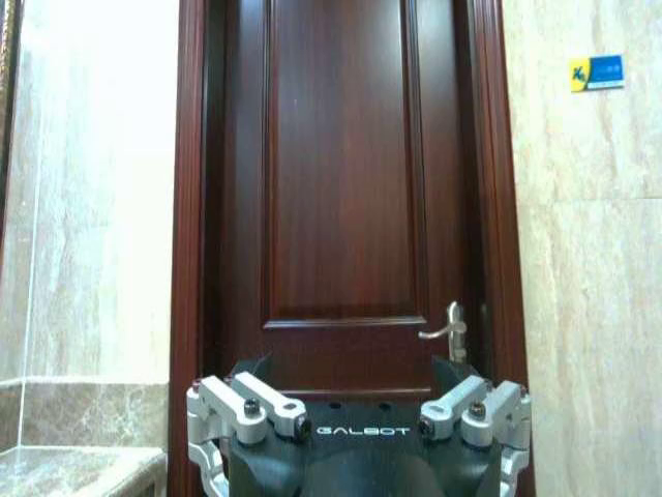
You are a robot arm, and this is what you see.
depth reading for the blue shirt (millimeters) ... blue shirt not visible
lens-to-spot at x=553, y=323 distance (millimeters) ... 746
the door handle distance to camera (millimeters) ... 830
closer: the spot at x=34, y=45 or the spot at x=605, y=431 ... spot at x=605, y=431
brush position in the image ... no brush in this image
